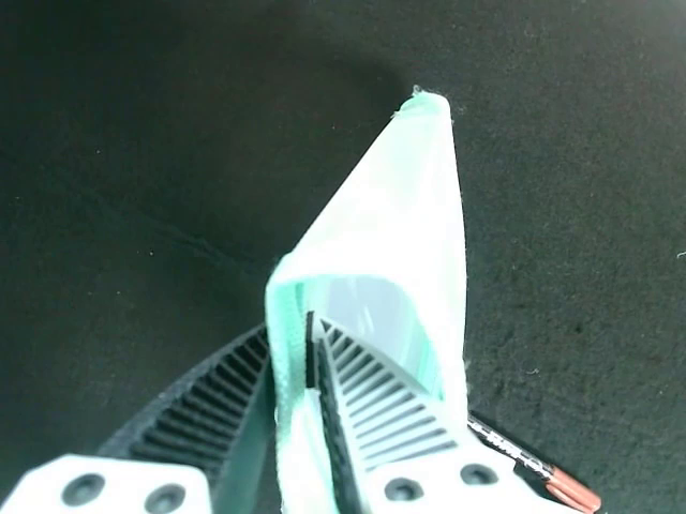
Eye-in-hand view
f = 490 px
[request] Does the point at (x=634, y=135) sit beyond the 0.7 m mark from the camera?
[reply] nope
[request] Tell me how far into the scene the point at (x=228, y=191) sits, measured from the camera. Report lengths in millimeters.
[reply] 274 mm
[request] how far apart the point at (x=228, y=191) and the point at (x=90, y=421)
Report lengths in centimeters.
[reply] 14.7 cm
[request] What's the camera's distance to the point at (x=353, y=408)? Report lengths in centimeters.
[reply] 9.6 cm
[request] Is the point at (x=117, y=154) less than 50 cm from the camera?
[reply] yep
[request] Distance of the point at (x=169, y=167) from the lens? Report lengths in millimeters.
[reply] 270 mm
